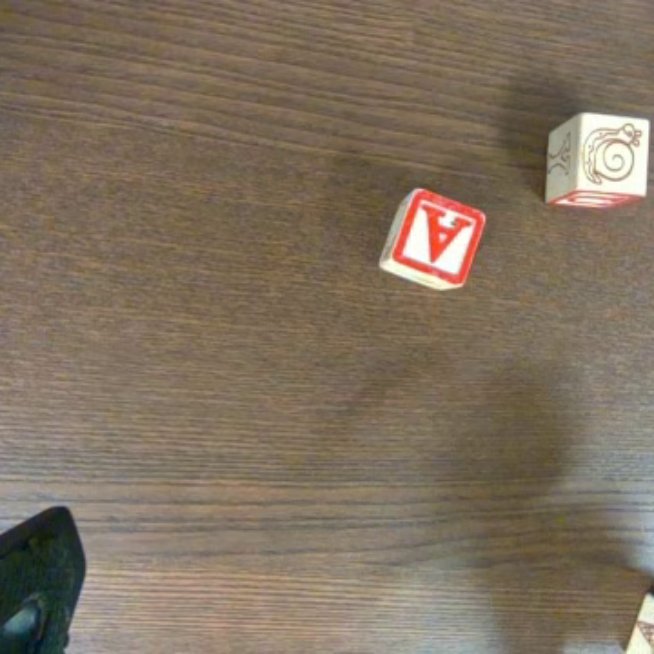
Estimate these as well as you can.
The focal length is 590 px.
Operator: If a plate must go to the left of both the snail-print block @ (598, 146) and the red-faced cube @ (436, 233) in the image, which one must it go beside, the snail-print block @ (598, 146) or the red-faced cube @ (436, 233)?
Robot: The red-faced cube.
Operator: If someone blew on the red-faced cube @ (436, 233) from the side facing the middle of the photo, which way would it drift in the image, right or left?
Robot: Right.
